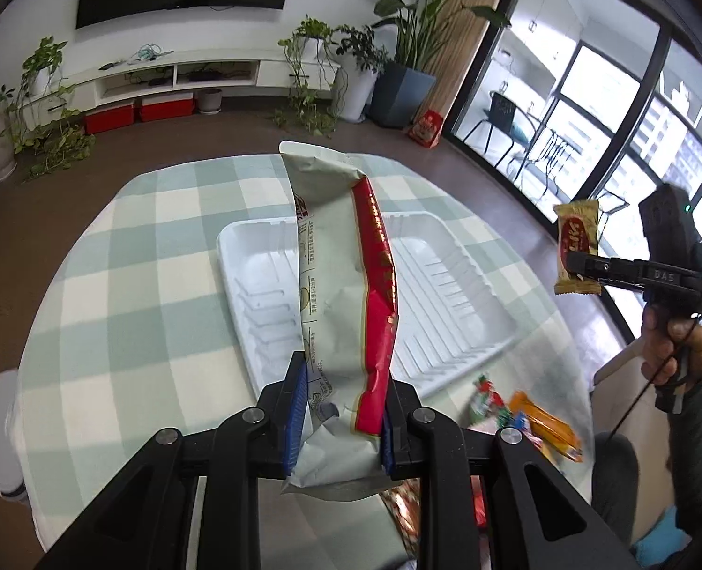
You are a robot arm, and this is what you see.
How far is it from the spot at pixel 503,123 over to the spot at pixel 467,400? (in millimetres)

2906 mm

Give the depth of the spot at pixel 478,191 relative to the camera. (in millimetres)

1969 mm

is the white plastic tray at pixel 459,324 further away than 200 mm from cam
Reply YES or NO.

YES

